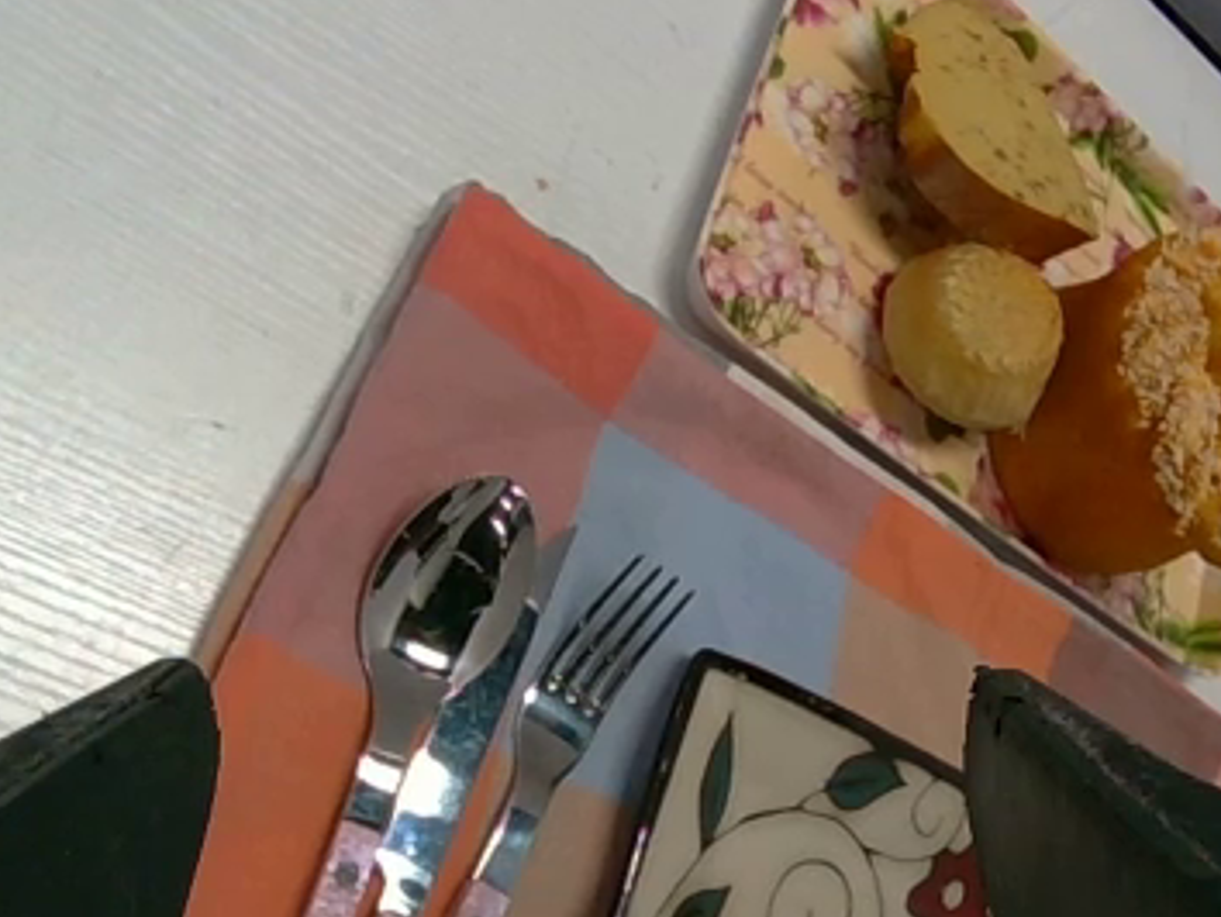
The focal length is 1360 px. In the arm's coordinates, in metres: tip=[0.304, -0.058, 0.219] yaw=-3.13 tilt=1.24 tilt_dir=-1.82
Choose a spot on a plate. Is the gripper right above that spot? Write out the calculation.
Plate: at (815, 218)
Where the gripper would land: (82, 801)
Offset right in the image ≈ 0.220 m
Offset up in the image ≈ 0.209 m
Image right, in the arm's axes = (cos(yaw), sin(yaw)) = (cos(-3.13), sin(-3.13)) = (-1.000, -0.012)
Image up, in the arm's axes = (-sin(yaw), cos(yaw)) = (0.012, -1.000)
Move = offset right × image right + offset up × image up = 0.220 × (-1.000, -0.012) + 0.209 × (0.012, -1.000) = (-0.217, -0.212) m
Goal = tip + move = (0.304, -0.058) + (-0.217, -0.212) = (0.087, -0.270) m
Distance to move = √((-0.217)² + (-0.212)²) = 0.303 m
Lined up (within 0.02 m)? 0.303 ≥ 0.02, so no
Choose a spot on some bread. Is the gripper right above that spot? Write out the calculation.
Bread: at (970, 315)
Where the gripper would land: (82, 801)
Offset right in the image ≈ 0.254 m
Offset up in the image ≈ 0.169 m
Image right, in the arm's axes = (cos(yaw), sin(yaw)) = (cos(-3.13), sin(-3.13)) = (-1.000, -0.012)
Image up, in the arm's axes = (-sin(yaw), cos(yaw)) = (0.012, -1.000)
Move = offset right × image right + offset up × image up = 0.254 × (-1.000, -0.012) + 0.169 × (0.012, -1.000) = (-0.252, -0.172) m
Goal = tip + move = (0.304, -0.058) + (-0.252, -0.172) = (0.052, -0.230) m
Distance to move = √((-0.252)² + (-0.172)²) = 0.305 m
Lined up (within 0.02 m)? 0.305 ≥ 0.02, so no
